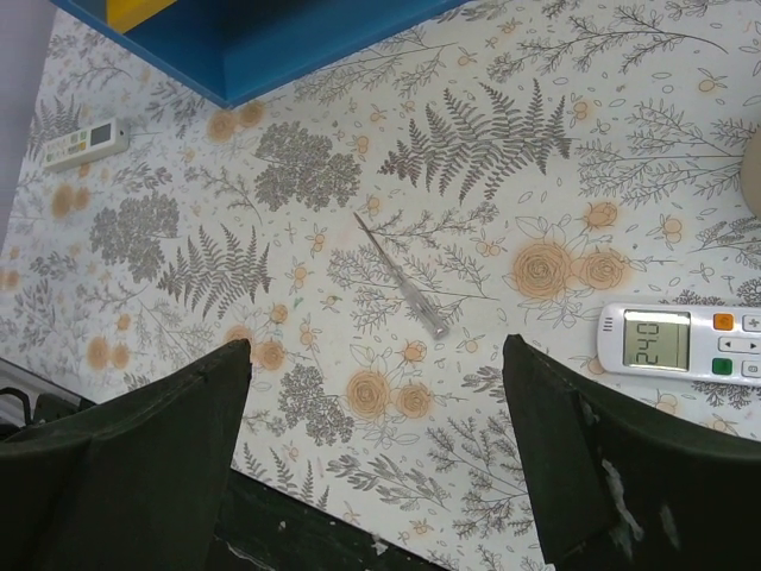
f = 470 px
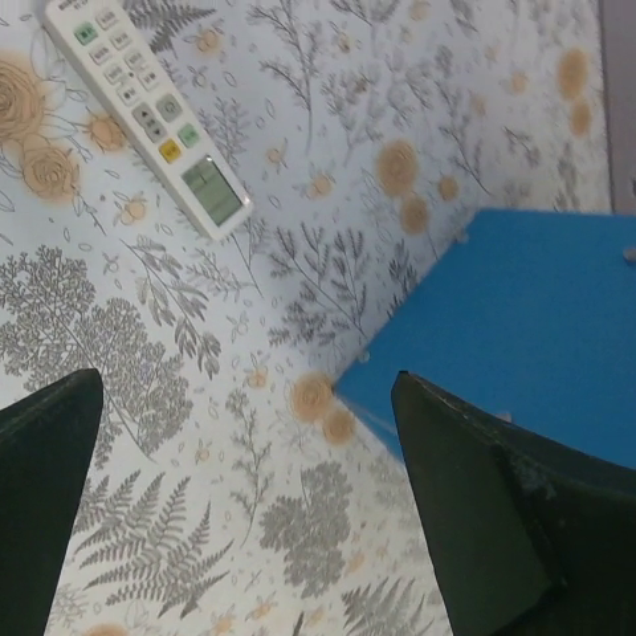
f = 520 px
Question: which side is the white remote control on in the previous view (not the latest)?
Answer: right

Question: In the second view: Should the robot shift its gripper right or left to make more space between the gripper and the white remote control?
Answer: right

